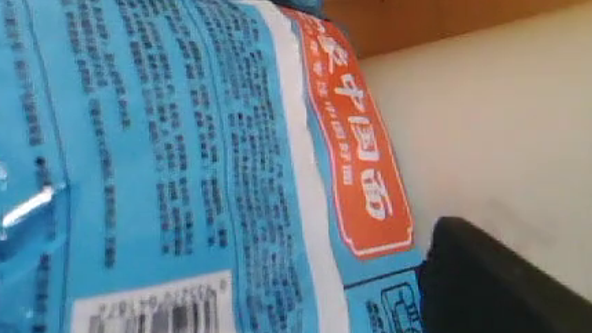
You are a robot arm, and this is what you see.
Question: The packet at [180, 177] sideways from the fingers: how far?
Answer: 0.4 cm left

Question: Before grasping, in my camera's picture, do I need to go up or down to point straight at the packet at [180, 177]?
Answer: Up

